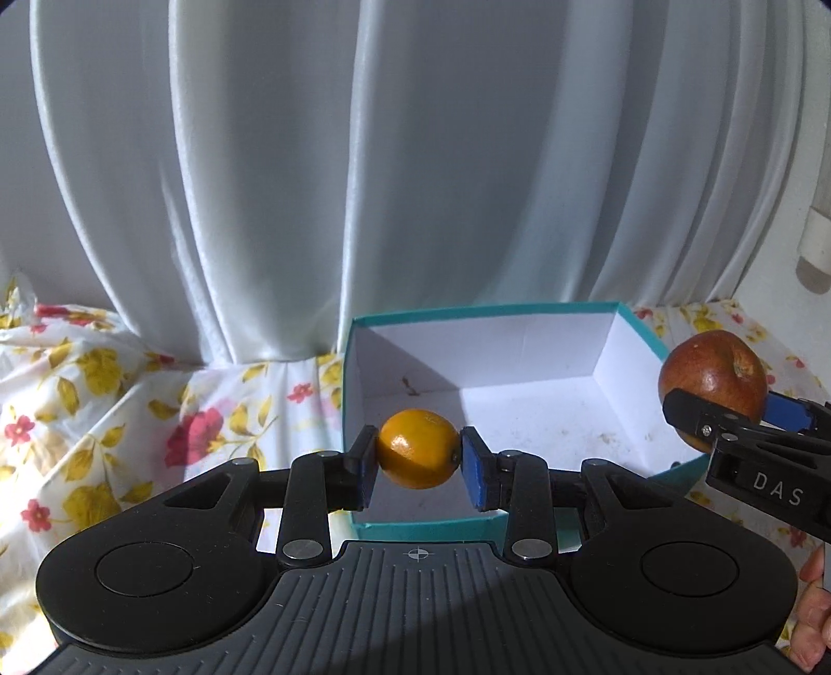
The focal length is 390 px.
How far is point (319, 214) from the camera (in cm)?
36.0
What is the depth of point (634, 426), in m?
0.362
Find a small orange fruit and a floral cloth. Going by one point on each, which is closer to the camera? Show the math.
Small orange fruit: pixel (416, 448), depth ~ 12.4 cm
Floral cloth: pixel (105, 422), depth ~ 28.9 cm
Compare the depths: 12.4 < 28.9
Closer to the camera: small orange fruit
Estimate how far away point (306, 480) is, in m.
0.087
